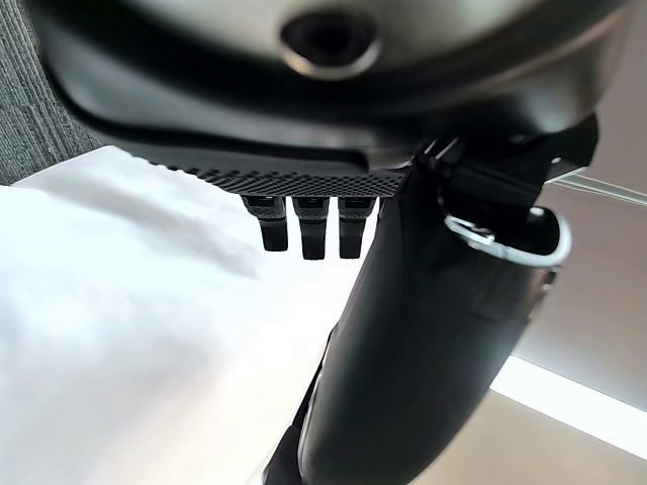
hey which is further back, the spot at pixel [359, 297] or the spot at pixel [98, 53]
the spot at pixel [359, 297]
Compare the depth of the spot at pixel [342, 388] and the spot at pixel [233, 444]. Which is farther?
the spot at pixel [233, 444]
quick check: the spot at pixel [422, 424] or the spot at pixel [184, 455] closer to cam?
the spot at pixel [422, 424]
